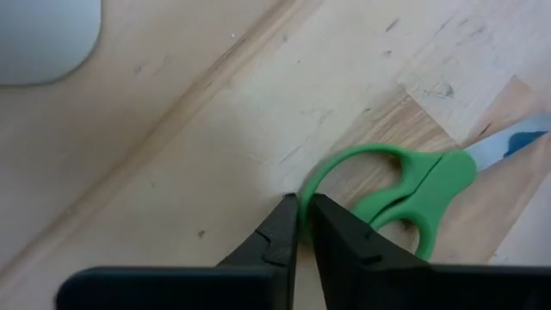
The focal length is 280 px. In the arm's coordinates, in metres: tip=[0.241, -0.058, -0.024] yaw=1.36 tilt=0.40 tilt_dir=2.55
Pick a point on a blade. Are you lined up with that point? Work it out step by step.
Blade: at (500, 145)
Spot straight below the gripper: (303, 206)
Error right in the picture ≈ 0.086 m
Error up in the picture ≈ 0.024 m
Picture right, in the arm's axes = (cos(yaw), sin(yaw)) = (cos(1.36), sin(1.36)) = (0.209, 0.978)
Picture up, in the arm's axes = (-sin(yaw), cos(yaw)) = (-0.978, 0.209)
Move = error right · picture right + error up · picture up = 0.086 · (0.209, 0.978) + 0.024 · (-0.978, 0.209) = (-0.005, 0.089) m
New position = tip + move = (0.241, -0.058) + (-0.005, 0.089) = (0.236, 0.031) m
Distance to move = √((-0.005)² + 0.089²) = 0.089 m
Lined up (within 0.02 m)? 0.089 ≥ 0.02, so no
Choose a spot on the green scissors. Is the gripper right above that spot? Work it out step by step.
Green scissors: at (439, 175)
Spot straight below the gripper: (303, 206)
Error right in the picture ≈ 0.053 m
Error up in the picture ≈ 0.011 m
Picture right, in the arm's axes = (cos(yaw), sin(yaw)) = (cos(1.36), sin(1.36)) = (0.209, 0.978)
Picture up, in the arm's axes = (-sin(yaw), cos(yaw)) = (-0.978, 0.209)
Move = error right · picture right + error up · picture up = 0.053 · (0.209, 0.978) + 0.011 · (-0.978, 0.209) = (0.000, 0.054) m
New position = tip + move = (0.241, -0.058) + (0.000, 0.054) = (0.241, -0.004) m
Distance to move = √(0.000² + 0.054²) = 0.054 m
Lined up (within 0.02 m)? 0.054 ≥ 0.02, so no
